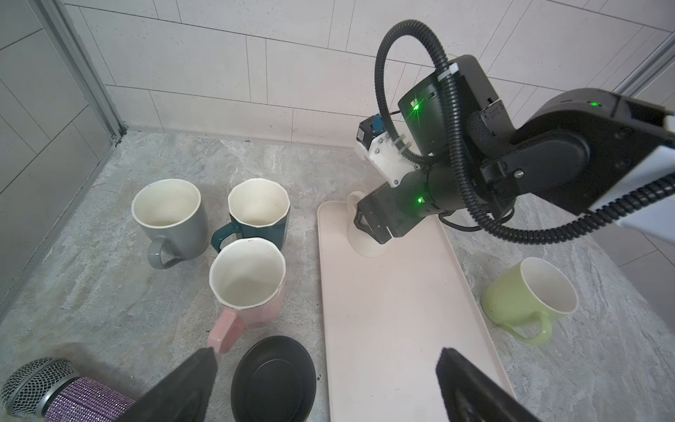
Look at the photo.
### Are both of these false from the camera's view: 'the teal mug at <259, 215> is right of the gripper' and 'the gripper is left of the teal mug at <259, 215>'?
yes

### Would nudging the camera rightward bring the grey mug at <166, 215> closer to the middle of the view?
no

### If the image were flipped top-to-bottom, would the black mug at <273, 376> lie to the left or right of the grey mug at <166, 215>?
right

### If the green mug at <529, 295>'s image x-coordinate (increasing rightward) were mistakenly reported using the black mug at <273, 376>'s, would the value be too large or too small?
too small

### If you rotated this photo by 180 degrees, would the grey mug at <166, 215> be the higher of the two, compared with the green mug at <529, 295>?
no

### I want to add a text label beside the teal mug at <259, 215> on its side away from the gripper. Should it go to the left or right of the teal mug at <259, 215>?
left

